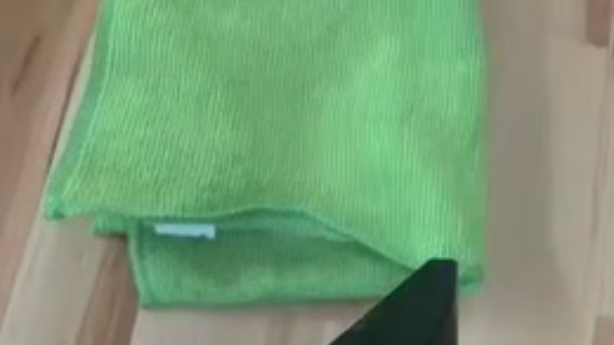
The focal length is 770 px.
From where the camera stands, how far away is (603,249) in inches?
12.78

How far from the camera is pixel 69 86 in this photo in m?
0.336

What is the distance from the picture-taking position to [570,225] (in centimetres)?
32.7

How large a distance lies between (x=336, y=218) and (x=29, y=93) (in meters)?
0.130

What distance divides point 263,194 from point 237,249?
2.4 centimetres

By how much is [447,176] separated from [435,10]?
77mm

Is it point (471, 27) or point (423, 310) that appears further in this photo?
point (471, 27)

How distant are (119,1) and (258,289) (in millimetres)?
130

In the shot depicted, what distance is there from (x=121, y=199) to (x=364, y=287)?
0.099 meters

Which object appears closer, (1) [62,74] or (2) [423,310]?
(2) [423,310]

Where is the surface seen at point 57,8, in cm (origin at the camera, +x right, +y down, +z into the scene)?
(-9.8, -6.7, 34.1)

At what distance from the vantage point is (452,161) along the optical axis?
0.330 meters

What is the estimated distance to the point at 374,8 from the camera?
34.6cm

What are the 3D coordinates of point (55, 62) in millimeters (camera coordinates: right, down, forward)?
(-98, -44, 337)

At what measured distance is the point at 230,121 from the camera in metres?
0.329

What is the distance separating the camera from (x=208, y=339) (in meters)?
0.312

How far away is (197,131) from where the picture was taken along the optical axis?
32.6 cm

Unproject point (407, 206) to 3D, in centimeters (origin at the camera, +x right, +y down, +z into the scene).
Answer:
(4.3, 1.5, 32.5)

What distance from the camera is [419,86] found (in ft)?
1.108

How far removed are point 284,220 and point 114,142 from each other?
0.232 ft

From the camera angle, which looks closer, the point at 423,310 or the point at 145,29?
the point at 423,310
